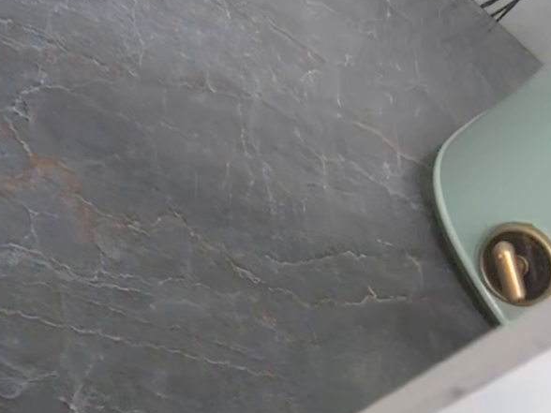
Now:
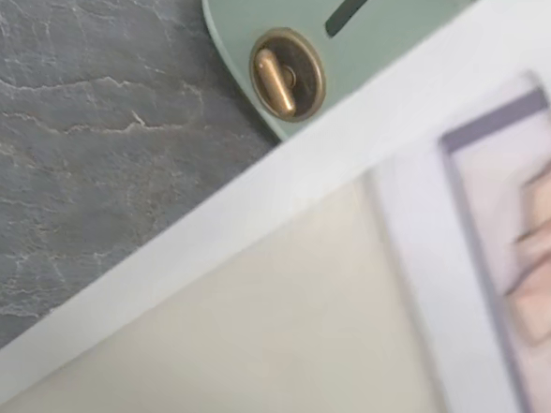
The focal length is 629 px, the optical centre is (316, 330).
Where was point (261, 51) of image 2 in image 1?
[499, 241]
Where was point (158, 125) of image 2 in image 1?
[387, 298]
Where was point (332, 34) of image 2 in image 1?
out of view
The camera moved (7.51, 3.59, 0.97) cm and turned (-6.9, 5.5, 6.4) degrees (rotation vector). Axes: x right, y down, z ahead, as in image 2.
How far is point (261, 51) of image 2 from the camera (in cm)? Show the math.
Same point in image 1: (499, 241)
Lens distortion: small, but non-square pixels can throw off triangulation
Depth ~ 28.7 cm
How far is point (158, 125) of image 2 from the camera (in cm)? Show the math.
Same point in image 1: (387, 298)
Lens distortion: small, but non-square pixels can throw off triangulation
Depth ~ 29.4 cm
